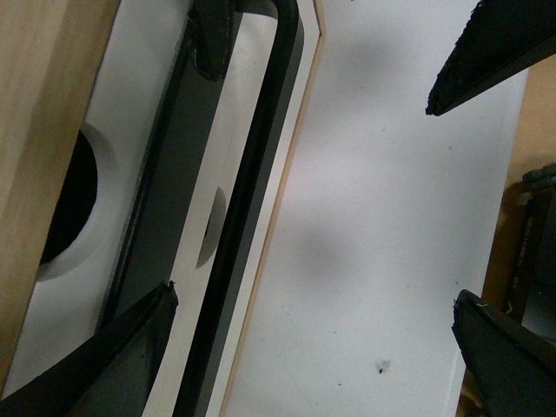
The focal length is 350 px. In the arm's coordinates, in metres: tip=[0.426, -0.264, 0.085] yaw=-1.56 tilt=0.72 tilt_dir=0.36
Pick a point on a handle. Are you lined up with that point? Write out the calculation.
Handle: pixel (252, 200)
Where the gripper would land if lowered vertically: (349, 273)
Offset right in the image ≈ -0.019 m
Offset up in the image ≈ 0.026 m
Image right, in the arm's axes = (cos(yaw), sin(yaw)) = (cos(-1.56), sin(-1.56)) = (0.011, -1.000)
Image up, in the arm's axes = (-sin(yaw), cos(yaw)) = (1.000, 0.011)
Move = offset right × image right + offset up × image up = -0.019 × (0.011, -1.000) + 0.026 × (1.000, 0.011) = (0.026, 0.019) m
Target = tip + move = (0.426, -0.264) + (0.026, 0.019) = (0.452, -0.245) m
Length of the move = √(0.026² + 0.019²) = 0.032 m
Lined up (within 0.02 m)? 0.032 ≥ 0.02, so no
